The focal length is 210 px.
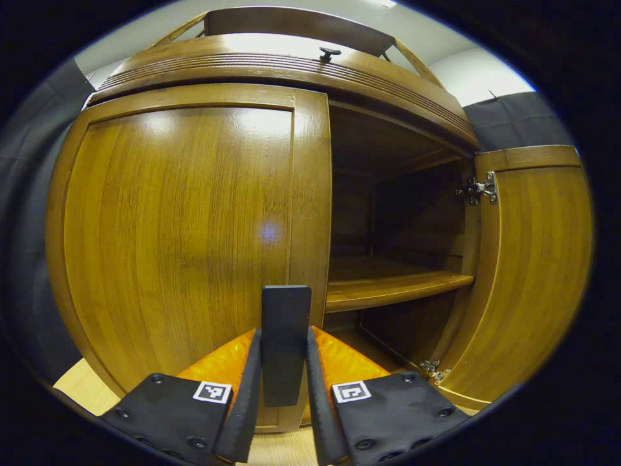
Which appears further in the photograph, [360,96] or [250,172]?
[360,96]

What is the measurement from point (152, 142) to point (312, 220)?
14.4 centimetres

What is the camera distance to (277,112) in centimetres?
13.7

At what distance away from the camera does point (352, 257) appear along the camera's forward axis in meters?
0.500

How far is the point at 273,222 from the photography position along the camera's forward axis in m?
0.149

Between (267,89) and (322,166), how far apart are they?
3.54 inches

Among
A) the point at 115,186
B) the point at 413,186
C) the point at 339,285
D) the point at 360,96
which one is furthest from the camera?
the point at 413,186

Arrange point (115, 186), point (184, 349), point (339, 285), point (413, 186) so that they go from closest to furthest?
point (115, 186), point (184, 349), point (339, 285), point (413, 186)

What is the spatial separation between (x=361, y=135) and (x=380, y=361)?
533mm

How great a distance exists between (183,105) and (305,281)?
19.0cm

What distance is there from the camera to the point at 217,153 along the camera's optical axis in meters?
0.128

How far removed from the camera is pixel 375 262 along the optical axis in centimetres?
43.3

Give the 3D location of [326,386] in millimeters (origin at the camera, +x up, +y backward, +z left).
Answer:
(-75, -67, -10)

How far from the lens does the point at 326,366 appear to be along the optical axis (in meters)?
0.086

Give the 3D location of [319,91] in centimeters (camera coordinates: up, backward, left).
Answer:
(14.8, -15.0, -1.4)

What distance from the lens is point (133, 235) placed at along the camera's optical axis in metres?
0.111

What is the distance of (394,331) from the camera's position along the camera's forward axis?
0.423m

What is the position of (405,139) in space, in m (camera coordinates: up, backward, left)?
(0.135, -0.223, -0.127)

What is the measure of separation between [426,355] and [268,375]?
14.47 inches

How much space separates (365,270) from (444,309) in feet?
0.575

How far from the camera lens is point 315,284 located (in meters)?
0.164

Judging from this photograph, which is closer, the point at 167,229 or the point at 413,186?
the point at 167,229
